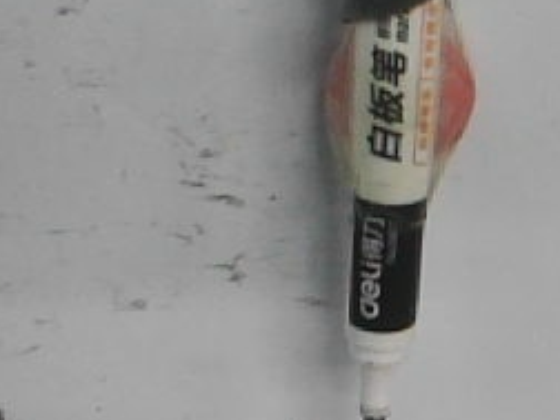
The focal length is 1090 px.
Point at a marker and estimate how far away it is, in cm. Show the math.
Pixel: (403, 83)
Edge pixels: (327, 101), (472, 101)
Size in the image = 472 − 327 = 145 px
True size ≈ 2.8 cm
Distance = focal length × true size / size in the image = 1090 × 2.8 / 145 = 21.0 cm
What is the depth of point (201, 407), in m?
0.253
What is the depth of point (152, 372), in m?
0.249
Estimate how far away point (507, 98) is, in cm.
22.4
